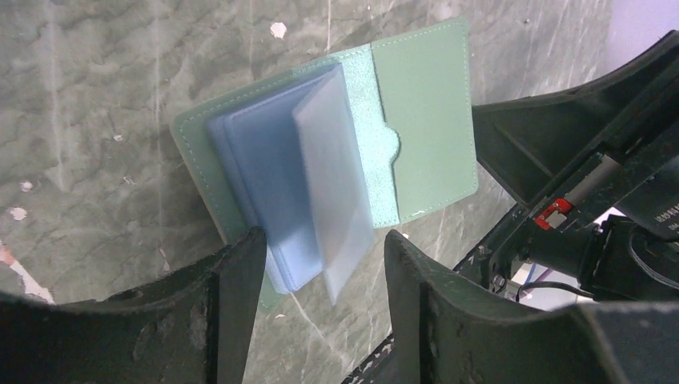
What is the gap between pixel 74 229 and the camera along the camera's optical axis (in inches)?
4.53

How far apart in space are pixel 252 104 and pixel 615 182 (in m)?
0.168

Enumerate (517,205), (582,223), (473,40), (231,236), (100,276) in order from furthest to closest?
1. (517,205)
2. (473,40)
3. (582,223)
4. (231,236)
5. (100,276)

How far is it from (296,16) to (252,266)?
107mm

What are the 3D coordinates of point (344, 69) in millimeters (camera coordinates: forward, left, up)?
(165, -3, 60)

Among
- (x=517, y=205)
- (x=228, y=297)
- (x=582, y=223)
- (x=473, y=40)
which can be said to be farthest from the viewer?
(x=517, y=205)

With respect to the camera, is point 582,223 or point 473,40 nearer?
point 582,223

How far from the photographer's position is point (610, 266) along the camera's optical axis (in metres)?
0.316

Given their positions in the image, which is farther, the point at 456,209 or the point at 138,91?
the point at 456,209

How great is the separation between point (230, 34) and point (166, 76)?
3.0 centimetres

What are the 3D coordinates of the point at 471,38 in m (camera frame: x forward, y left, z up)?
(0.239, -0.092, 0.108)

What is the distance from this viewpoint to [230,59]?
135 millimetres

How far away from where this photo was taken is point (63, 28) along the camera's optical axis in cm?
10.1

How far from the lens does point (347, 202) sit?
17.2 cm

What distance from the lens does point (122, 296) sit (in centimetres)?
7.6

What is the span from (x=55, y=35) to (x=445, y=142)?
17.5 centimetres

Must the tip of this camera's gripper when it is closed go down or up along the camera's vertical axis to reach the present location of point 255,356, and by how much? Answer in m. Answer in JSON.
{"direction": "down", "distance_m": 0.069}

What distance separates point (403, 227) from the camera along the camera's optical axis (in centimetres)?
24.3

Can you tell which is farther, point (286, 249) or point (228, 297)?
point (286, 249)

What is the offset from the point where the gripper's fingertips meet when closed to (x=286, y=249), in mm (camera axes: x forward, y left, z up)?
(9, 18, -8)

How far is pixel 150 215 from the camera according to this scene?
0.130 metres

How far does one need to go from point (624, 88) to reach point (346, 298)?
0.603ft

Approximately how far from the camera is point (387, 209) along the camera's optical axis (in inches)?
8.03

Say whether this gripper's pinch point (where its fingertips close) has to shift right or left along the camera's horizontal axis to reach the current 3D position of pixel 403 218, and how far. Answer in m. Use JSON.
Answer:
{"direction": "right", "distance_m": 0.045}

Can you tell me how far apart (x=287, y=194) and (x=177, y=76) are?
6.2 cm

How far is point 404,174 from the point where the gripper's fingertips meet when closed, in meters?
0.070

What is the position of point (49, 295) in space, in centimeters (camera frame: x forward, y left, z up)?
(11.5, 9.8, -3.4)
